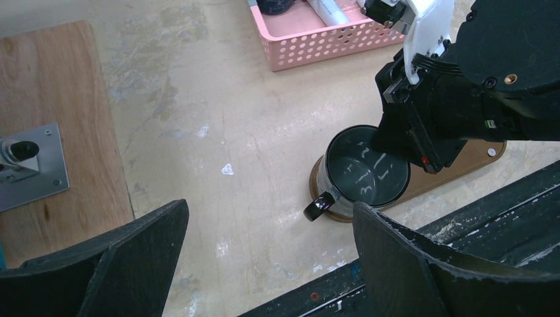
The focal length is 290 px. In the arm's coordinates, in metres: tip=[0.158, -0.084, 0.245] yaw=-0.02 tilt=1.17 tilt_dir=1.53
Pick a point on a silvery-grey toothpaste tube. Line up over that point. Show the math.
Silvery-grey toothpaste tube: pixel (331, 14)
Where the gripper would land: (270, 237)
Gap right in the picture ≈ 0.094 m
Gap up in the picture ≈ 0.346 m
Picture right, in the arm's axes = (cos(yaw), sin(yaw)) = (cos(-0.02), sin(-0.02)) = (1.000, -0.020)
Picture up, in the arm's axes = (-sin(yaw), cos(yaw)) = (0.020, 1.000)
Move = gap right × picture right + gap up × picture up = 0.094 × (1.000, -0.020) + 0.346 × (0.020, 1.000) = (0.101, 0.344) m
Goal = tip + move = (0.158, -0.084) + (0.101, 0.344) = (0.259, 0.260) m
Distance to move = √(0.101² + 0.344²) = 0.359 m
Lined up already (within 0.02 m)? 0.359 ≥ 0.02, so no
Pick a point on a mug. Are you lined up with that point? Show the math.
Mug: pixel (362, 175)
Where the gripper would land: (270, 237)
Gap right in the picture ≈ 0.112 m
Gap up in the picture ≈ 0.070 m
Picture right, in the arm's axes = (cos(yaw), sin(yaw)) = (cos(-0.02), sin(-0.02)) = (1.000, -0.020)
Picture up, in the arm's axes = (-sin(yaw), cos(yaw)) = (0.020, 1.000)
Move = gap right × picture right + gap up × picture up = 0.112 × (1.000, -0.020) + 0.070 × (0.020, 1.000) = (0.113, 0.068) m
Goal = tip + move = (0.158, -0.084) + (0.113, 0.068) = (0.271, -0.016) m
Distance to move = √(0.113² + 0.068²) = 0.132 m
Lined up (within 0.02 m)? 0.132 ≥ 0.02, so no
